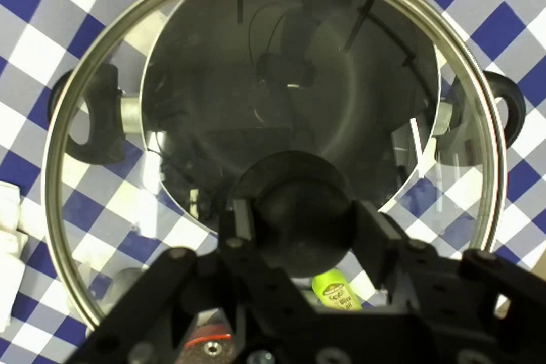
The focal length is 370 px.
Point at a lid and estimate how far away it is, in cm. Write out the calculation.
Position in the image: (214, 84)
Edges: (44, 178), (491, 93)
Span in pixels = sqrt((491 - 44)**2 + (178 - 93)**2) = 455 px
Physical span ~ 23.4 cm
Depth = focal length * physical span / span in pixels = 370 * 23.4 / 455 = 19.0 cm
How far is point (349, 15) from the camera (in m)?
0.19
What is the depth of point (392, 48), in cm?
19.8
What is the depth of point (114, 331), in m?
0.09
